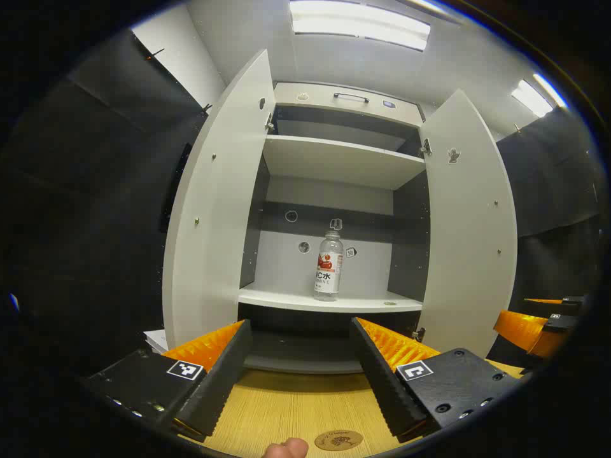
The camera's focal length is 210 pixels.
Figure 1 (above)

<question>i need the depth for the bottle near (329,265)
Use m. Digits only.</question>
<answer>0.465</answer>
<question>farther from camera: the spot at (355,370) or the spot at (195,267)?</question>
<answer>spot at (355,370)</answer>
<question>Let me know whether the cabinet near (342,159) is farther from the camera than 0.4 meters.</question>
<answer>Yes</answer>
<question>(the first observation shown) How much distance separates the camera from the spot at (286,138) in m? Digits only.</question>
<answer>0.468</answer>
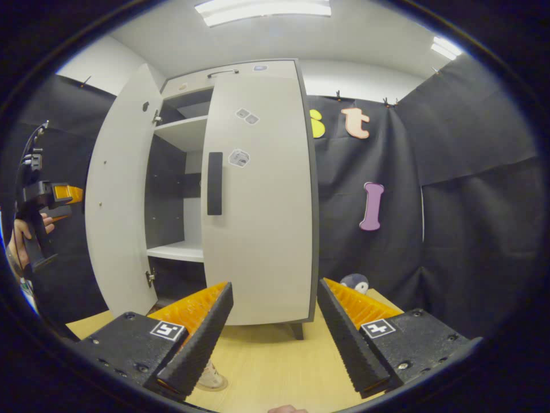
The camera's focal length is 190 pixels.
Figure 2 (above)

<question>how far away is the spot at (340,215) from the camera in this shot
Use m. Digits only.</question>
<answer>0.933</answer>
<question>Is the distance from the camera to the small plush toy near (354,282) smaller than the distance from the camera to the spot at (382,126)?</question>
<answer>Yes</answer>
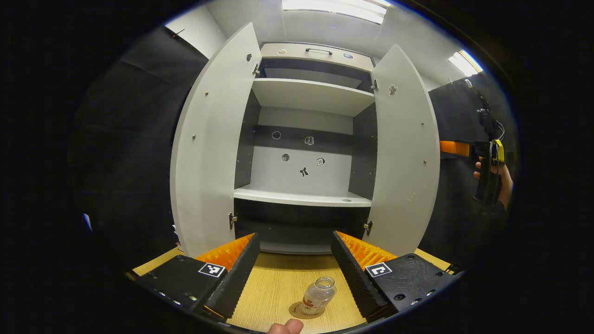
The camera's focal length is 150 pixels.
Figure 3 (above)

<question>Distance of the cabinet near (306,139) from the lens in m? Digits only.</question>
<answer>0.675</answer>
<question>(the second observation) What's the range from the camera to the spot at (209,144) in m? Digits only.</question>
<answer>0.407</answer>
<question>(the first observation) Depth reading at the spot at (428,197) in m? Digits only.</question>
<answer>0.477</answer>
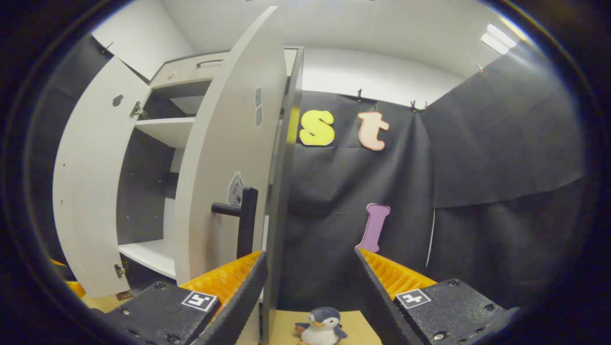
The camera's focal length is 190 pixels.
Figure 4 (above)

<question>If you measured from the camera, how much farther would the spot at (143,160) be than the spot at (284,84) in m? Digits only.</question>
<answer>0.086</answer>
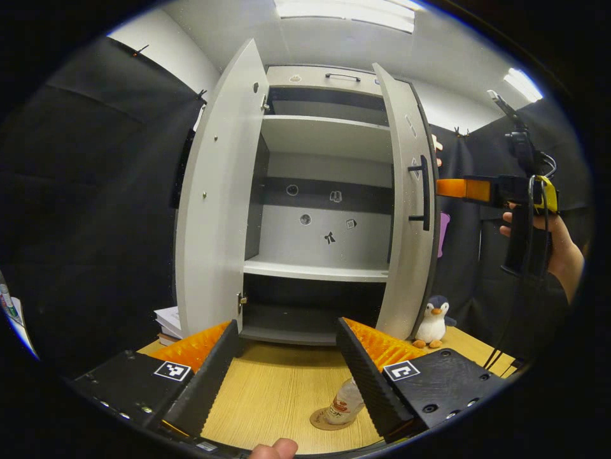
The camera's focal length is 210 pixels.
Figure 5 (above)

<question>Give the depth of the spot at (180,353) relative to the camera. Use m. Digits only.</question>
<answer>0.077</answer>
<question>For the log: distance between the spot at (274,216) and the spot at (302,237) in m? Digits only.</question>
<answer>0.133</answer>
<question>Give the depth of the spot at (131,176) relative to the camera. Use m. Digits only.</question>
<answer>0.545</answer>
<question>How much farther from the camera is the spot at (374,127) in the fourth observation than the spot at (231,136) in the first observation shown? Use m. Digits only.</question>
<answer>0.673</answer>
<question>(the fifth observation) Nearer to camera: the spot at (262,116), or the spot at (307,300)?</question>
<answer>spot at (262,116)</answer>
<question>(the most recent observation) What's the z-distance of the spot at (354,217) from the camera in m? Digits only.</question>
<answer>0.715</answer>
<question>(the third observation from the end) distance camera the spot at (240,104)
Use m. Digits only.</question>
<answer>0.361</answer>
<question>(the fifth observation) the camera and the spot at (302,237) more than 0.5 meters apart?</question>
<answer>Yes</answer>
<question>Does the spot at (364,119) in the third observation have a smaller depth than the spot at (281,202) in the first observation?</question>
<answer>Yes</answer>
